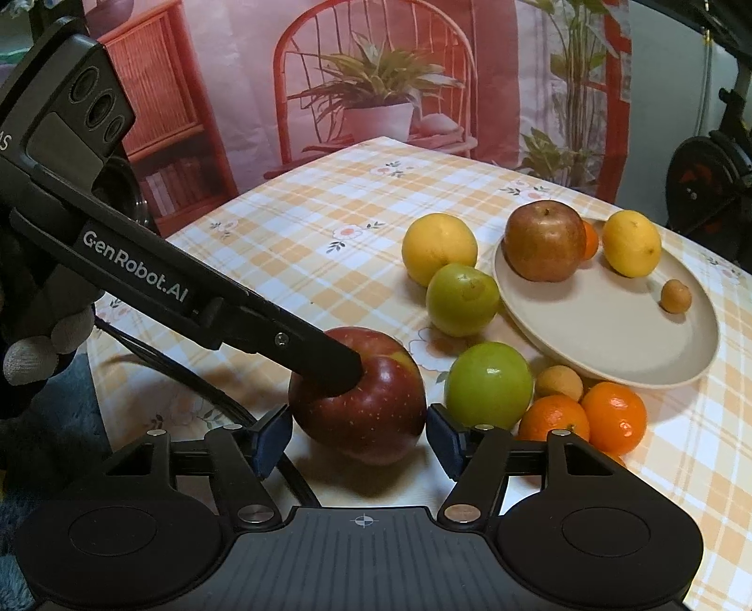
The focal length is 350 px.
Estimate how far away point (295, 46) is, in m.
0.485
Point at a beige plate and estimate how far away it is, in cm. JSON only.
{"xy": [611, 329], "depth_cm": 20.4}
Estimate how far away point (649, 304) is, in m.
0.212
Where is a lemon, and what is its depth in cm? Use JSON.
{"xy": [632, 243], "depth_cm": 20.6}
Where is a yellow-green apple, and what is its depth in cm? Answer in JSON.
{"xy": [462, 298], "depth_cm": 19.9}
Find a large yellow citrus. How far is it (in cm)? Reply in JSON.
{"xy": [439, 254], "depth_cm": 22.9}
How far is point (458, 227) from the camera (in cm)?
23.4
